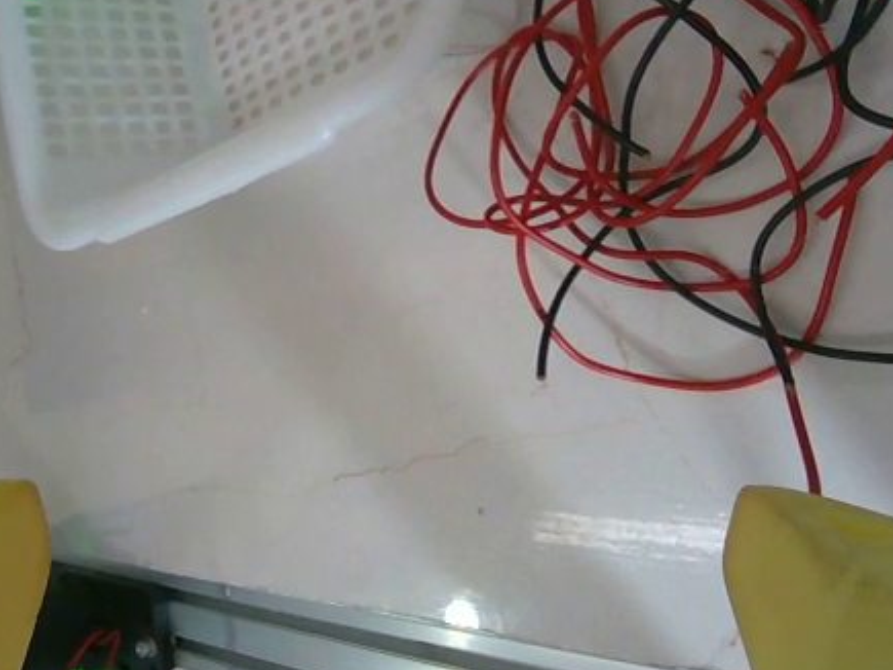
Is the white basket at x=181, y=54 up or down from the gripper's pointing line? down
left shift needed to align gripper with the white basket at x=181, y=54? yes
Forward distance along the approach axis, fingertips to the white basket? approx. 14.4 inches
